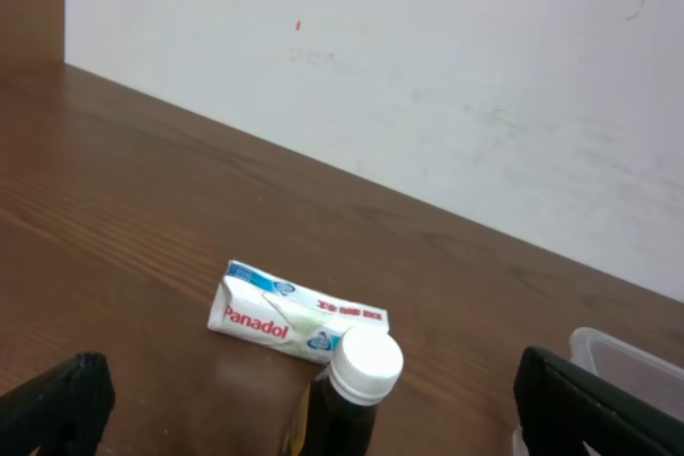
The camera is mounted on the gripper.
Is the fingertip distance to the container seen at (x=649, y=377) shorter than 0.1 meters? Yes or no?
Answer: No
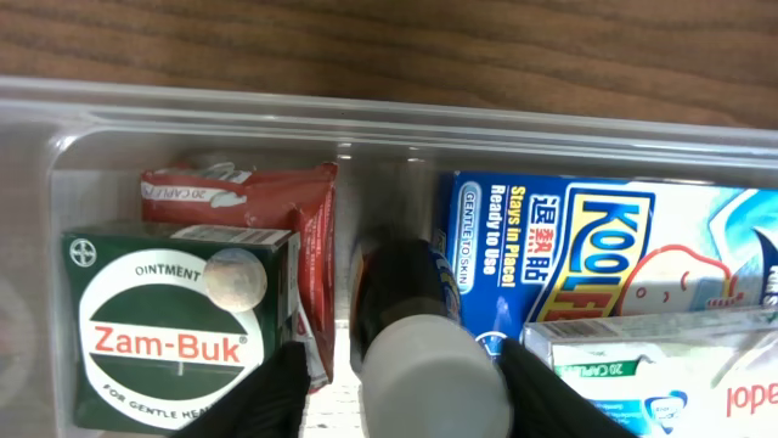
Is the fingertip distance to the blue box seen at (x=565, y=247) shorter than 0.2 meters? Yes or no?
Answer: Yes
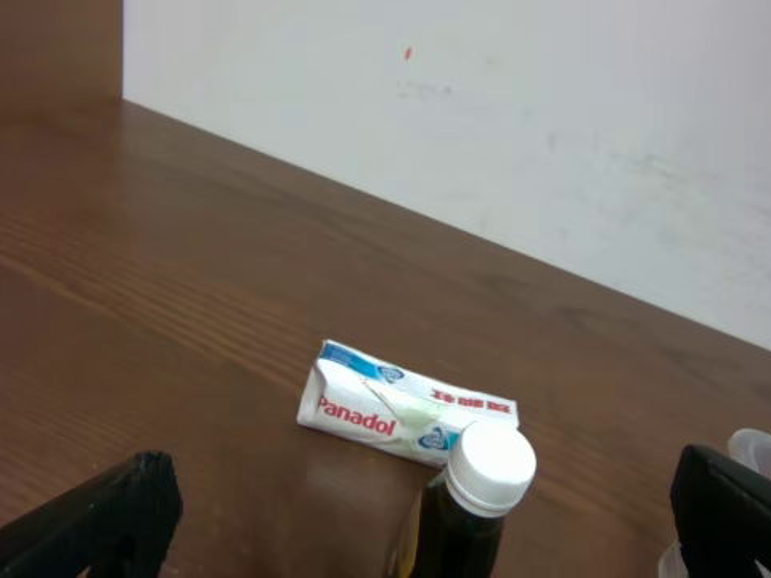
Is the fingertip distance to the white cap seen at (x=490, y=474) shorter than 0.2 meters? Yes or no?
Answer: Yes
